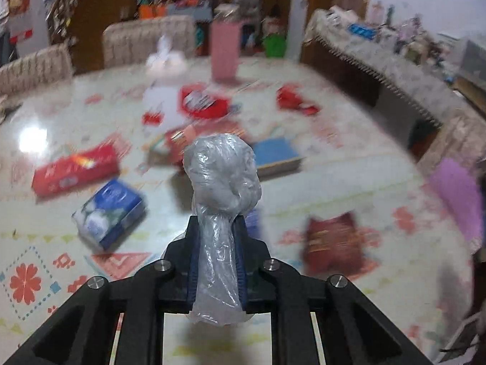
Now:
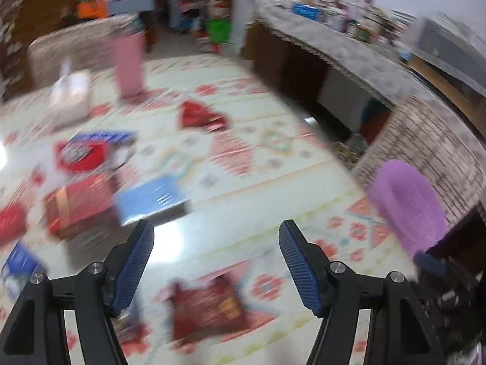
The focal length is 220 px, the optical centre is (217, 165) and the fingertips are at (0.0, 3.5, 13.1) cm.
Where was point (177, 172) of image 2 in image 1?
[286, 139]
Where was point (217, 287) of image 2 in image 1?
[346, 221]
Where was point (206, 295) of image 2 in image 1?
[339, 226]
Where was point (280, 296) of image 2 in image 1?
[381, 245]
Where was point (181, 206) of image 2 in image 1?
[297, 163]
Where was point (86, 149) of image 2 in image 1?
[210, 100]
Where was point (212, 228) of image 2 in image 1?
[321, 184]
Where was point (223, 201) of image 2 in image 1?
[327, 165]
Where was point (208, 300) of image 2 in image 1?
[341, 230]
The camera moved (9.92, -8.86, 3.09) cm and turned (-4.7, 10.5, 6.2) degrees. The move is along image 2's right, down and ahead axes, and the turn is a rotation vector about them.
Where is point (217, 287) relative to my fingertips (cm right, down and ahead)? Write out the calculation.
Match in image 1: (346, 221)
Lens distortion: too large to triangulate
Depth ≈ 18.9 cm
Right of the camera ≈ 0.1 cm
Down from the camera ≈ 11.8 cm
Offset = (right, down, depth) − fingertips = (0.1, 11.8, 18.9) − (0.0, 3.5, 13.1) = (0.1, 8.3, 5.8) cm
Would the fingertips close on that exact spot? no
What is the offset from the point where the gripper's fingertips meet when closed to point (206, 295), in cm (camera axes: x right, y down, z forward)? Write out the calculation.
Match in image 1: (339, 226)
Lens distortion: too large to triangulate
Depth ≈ 17.9 cm
Right of the camera ≈ -1.0 cm
Down from the camera ≈ 12.1 cm
Offset = (right, down, depth) − fingertips = (-1.0, 12.1, 17.9) − (0.0, 3.5, 13.1) = (-1.0, 8.6, 4.8) cm
Would the fingertips close on that exact spot? no
